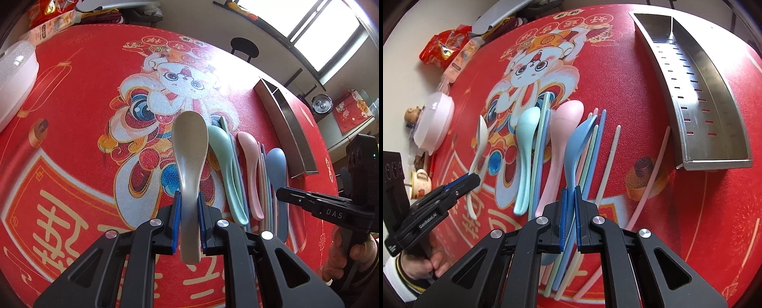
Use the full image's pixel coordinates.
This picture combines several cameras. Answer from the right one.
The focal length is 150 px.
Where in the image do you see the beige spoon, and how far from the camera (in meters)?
(481,133), 0.166 meters

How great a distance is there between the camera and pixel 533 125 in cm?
17.9

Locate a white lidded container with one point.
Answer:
[434, 123]

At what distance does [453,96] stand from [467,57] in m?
0.290

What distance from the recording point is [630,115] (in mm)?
150

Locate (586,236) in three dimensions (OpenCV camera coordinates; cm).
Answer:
(0.9, 4.2, 6.9)

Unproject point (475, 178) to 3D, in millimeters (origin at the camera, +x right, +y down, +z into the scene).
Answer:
(-123, 27, 160)

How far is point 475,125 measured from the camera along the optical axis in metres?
0.262

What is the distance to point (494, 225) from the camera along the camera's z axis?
0.181 metres

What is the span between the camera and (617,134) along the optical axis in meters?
0.146

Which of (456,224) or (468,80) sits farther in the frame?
(468,80)

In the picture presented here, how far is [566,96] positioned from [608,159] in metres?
0.106

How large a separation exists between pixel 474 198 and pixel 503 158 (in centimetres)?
9.9

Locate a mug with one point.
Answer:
[421,182]

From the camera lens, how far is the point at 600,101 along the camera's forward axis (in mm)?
168

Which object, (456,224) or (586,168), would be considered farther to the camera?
(456,224)

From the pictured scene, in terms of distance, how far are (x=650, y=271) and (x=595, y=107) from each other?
168 millimetres

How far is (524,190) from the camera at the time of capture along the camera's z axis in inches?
6.51

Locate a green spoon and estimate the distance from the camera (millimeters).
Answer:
(527, 133), 176 millimeters

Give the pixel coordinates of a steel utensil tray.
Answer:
[714, 102]

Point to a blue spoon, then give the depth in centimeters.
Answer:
(577,142), 12.7 centimeters

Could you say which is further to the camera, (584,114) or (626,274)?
(584,114)

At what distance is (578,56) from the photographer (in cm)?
20.5
